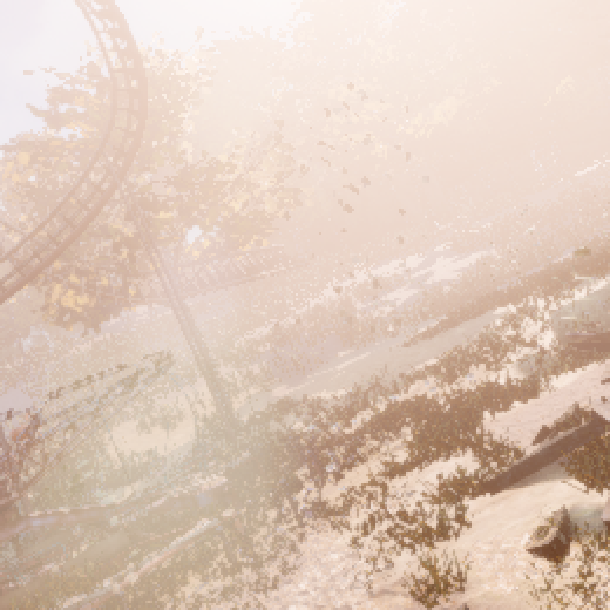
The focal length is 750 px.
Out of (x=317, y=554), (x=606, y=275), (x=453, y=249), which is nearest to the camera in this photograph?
(x=317, y=554)

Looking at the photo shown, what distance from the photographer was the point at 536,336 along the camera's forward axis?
20245 mm

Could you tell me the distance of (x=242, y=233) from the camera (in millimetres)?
39254

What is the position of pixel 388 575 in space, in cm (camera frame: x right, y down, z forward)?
(96, 331, 1038)

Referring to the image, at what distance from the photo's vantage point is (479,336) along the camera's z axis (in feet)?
80.8

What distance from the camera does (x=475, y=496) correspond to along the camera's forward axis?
1224 cm

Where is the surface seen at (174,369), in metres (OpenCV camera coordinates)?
(-9.47, 4.21, 53.58)

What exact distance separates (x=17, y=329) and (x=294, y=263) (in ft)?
121

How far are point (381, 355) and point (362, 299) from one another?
20.2m

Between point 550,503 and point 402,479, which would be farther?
point 402,479

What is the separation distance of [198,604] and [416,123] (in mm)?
68279

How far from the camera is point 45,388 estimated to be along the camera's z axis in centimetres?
6821

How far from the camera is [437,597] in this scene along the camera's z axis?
368 inches

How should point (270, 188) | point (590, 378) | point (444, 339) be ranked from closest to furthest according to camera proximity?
point (590, 378)
point (444, 339)
point (270, 188)

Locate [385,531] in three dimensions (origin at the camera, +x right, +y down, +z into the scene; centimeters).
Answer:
(107, 316, 1179)

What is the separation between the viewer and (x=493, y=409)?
1653 cm

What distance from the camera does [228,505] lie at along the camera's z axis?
17.5 metres

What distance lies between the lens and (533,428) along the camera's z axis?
14.8 m

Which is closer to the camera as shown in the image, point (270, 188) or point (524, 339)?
point (524, 339)

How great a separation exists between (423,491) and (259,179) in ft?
99.2

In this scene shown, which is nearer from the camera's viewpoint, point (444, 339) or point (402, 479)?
point (402, 479)

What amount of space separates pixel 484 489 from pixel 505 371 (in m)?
7.73

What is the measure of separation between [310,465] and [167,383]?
3628 cm
